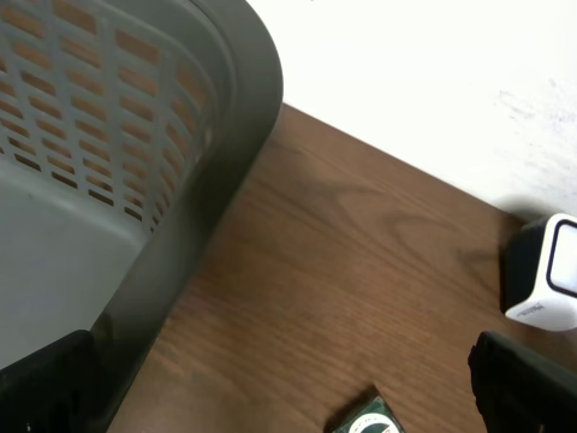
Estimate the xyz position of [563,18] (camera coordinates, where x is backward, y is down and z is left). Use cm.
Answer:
(-33.8, -17.0, -23.6)

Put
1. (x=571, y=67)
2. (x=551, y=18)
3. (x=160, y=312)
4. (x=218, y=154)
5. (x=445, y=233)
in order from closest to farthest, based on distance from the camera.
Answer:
(x=160, y=312)
(x=218, y=154)
(x=551, y=18)
(x=571, y=67)
(x=445, y=233)

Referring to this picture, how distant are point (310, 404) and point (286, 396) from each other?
0.083ft

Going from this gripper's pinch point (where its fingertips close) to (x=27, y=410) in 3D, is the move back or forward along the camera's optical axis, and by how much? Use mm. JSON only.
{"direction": "back", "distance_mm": 23}

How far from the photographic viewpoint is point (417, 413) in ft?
1.325

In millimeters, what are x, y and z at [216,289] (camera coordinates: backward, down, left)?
(-398, 74, 73)

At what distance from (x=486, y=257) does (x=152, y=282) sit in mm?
499

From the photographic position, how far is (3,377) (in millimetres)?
69

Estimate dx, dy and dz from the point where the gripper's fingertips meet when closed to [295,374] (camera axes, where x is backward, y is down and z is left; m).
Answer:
(-0.290, 0.122, -0.010)

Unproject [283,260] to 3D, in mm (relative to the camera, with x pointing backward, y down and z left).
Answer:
(-432, 48, 6)

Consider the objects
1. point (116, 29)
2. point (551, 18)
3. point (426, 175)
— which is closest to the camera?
point (116, 29)

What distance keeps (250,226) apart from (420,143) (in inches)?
9.83

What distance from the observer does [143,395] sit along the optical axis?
341 mm

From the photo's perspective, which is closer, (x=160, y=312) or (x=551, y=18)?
(x=160, y=312)

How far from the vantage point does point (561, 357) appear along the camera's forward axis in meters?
0.481

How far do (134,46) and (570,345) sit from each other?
58.1 cm

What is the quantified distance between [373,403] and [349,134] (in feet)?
1.093

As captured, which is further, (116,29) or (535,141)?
(535,141)

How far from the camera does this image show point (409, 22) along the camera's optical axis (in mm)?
385

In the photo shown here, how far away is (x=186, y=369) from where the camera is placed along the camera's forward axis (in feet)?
1.179

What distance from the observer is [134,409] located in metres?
0.334

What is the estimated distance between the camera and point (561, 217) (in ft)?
1.492

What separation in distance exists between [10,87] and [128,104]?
9.9 cm

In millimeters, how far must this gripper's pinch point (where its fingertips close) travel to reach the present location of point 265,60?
119

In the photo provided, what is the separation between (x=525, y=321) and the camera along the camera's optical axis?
481 millimetres

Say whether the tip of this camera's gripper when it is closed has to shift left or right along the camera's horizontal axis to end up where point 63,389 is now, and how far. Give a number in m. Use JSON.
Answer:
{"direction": "left", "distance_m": 0.046}
